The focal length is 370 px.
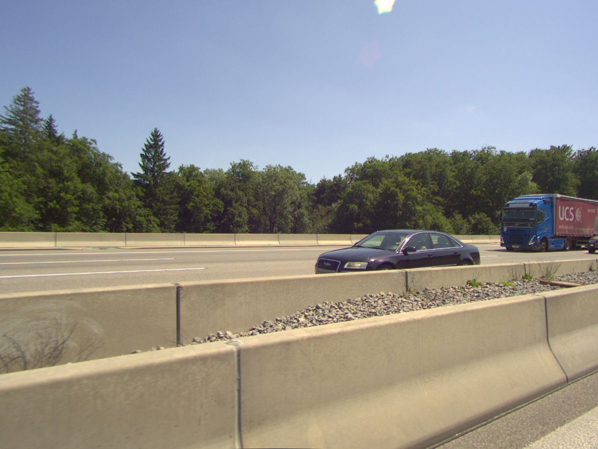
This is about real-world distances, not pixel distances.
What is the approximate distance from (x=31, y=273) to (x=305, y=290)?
8.59 m

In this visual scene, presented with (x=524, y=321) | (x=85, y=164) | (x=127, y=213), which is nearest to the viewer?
(x=524, y=321)

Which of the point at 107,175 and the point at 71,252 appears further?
the point at 107,175

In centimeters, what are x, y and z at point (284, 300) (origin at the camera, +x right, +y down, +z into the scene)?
(-19, 90, 453)

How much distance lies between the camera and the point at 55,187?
4468 centimetres

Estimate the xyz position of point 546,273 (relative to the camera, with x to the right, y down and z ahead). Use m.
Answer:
(5.29, 1.01, 8.20)

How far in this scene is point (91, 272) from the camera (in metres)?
9.77

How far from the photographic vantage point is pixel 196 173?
7679 centimetres

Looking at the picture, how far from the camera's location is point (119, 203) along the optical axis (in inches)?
2340

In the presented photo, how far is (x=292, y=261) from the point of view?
14.4 meters

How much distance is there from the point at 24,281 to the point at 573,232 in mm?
36625

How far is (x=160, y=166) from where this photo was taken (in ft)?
217

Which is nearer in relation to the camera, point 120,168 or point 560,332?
point 560,332

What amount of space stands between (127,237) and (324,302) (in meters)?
19.5

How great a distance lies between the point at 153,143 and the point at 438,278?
70.6 meters

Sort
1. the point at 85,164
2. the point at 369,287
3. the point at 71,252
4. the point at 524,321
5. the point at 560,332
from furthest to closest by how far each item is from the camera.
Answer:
the point at 85,164 > the point at 71,252 > the point at 369,287 > the point at 560,332 > the point at 524,321

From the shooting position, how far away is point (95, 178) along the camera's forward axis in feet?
165

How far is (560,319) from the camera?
164 inches

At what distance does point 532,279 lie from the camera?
24.3 ft

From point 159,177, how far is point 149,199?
4353 mm

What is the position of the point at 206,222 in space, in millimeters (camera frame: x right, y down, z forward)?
(-19430, -356, 75696)

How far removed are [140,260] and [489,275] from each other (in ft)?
36.2

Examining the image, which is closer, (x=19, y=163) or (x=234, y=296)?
(x=234, y=296)
